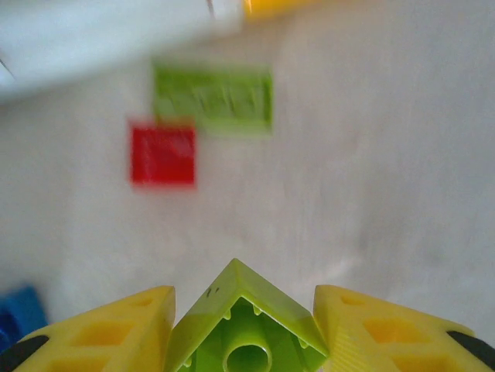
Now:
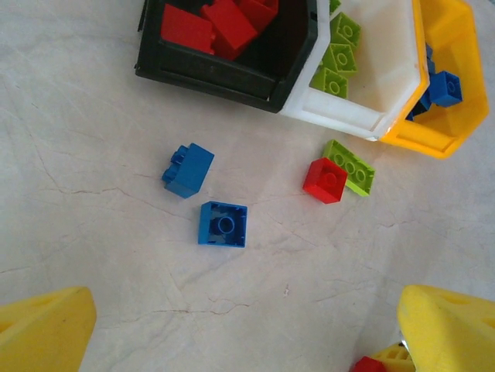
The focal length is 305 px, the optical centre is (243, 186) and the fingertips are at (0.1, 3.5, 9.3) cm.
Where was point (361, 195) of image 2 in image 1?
[258, 138]
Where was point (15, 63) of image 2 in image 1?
out of view
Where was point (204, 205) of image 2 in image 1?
out of view
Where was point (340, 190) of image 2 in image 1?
[191, 167]
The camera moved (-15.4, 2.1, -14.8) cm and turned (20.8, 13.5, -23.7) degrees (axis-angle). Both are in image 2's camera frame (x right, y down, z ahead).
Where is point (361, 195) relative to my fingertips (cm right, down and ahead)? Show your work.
In image 1: (258, 138)
Lens distortion: small
With the camera's turn undone = (258, 138) rotated by (-20.8, -13.5, 23.7) degrees = (182, 243)
Shift in x = 182 − 361 = -179 px
Pixels from centre = 182 − 243 = -61 px
Depth = (focal length × move right − pixels from centre × move ahead) / shift = (305 × (-15.4) − (-61) × (-14.8)) / (-179) = (-4697 − 902.8) / (-179) = -5599.8 / (-179) = 31.3 cm
Right of the camera = (x − centre x) × depth / focal length = (361 − 243) × 31.3 / 305 = 12.1 cm
Down from the camera = (y − centre y) × depth / focal length = (195 − 186) × 31.3 / 305 = 0.9 cm
Offset = (right, down, depth) − fingertips = (12.1, 0.9, 31.3) − (0.1, 3.5, 9.3) = (12.0, -2.6, 22.0) cm
Is that point where the fingertips would close? no
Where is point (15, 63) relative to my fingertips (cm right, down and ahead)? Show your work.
In image 1: out of view, so can't triangulate
Depth ≈ 20.1 cm
Right of the camera ≈ -15.2 cm
Down from the camera ≈ -8.3 cm
Offset = (right, down, depth) − fingertips = (-15.2, -8.3, 20.1) − (0.1, 3.5, 9.3) = (-15.3, -11.8, 10.8) cm
Is that point where the fingertips would close? no
